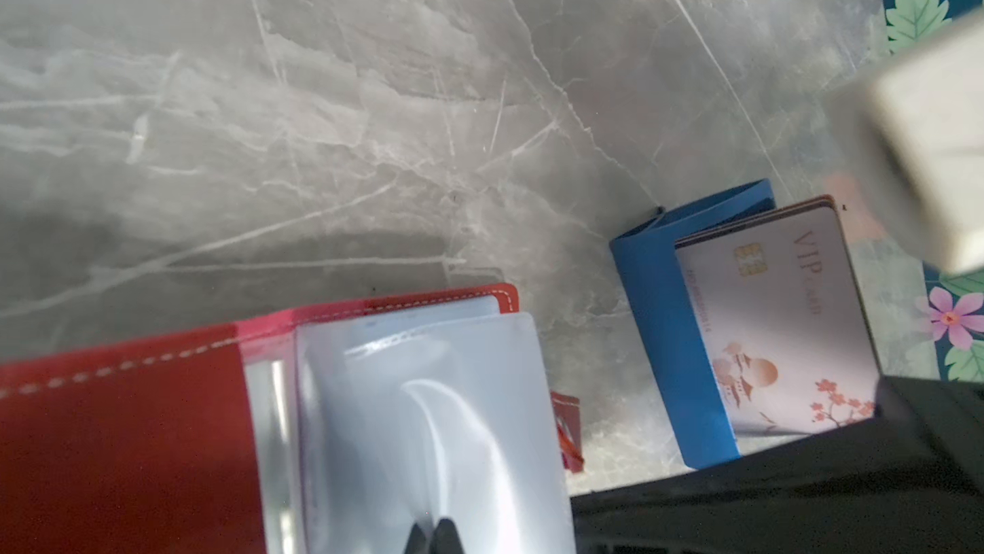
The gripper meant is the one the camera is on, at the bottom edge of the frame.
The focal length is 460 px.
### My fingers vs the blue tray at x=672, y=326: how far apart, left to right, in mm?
94 millimeters right

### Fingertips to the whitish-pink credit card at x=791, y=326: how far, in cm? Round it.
16 centimeters

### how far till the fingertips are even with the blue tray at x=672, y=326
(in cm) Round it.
10 centimeters

